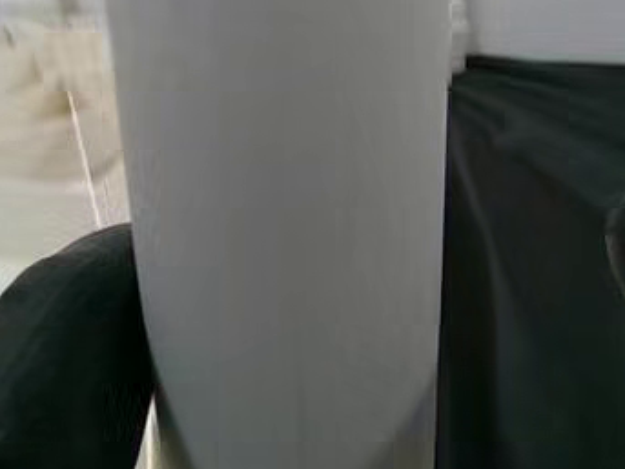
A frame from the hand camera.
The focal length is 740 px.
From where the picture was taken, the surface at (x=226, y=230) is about 2.6 inches away.
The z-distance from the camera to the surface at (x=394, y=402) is 3.0 inches.
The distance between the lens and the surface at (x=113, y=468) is 3.1 inches.
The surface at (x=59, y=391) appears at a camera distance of 2.7 inches.
